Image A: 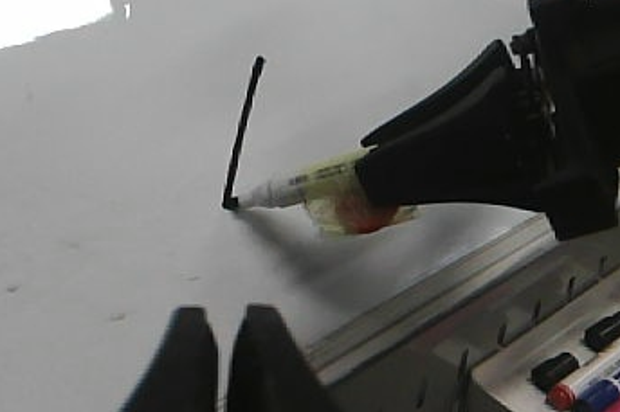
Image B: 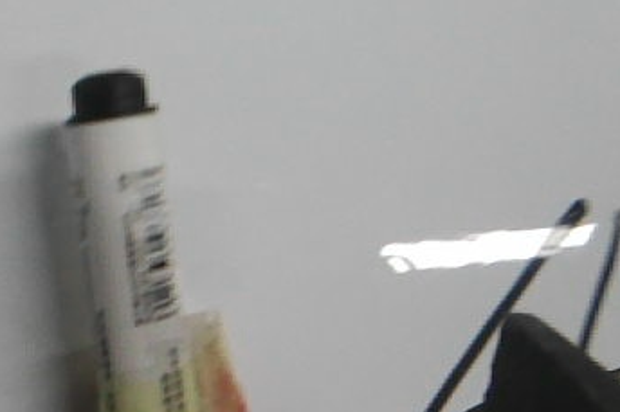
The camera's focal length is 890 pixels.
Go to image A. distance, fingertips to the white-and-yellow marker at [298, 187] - 0.263 metres.
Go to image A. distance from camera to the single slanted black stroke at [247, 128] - 0.420 metres.
